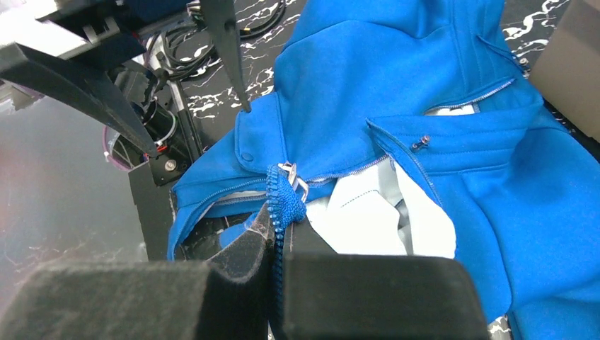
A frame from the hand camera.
> Along the viewing direction, how far away is the point at [221, 16]? A rough figure will do.
around 196 millimeters
> If I'm looking through this camera, how far away is the point at [414, 147]? A rough figure will do.
around 348 millimeters
> Camera-to-point at [35, 112] range? A rough figure will do.
around 629 millimeters
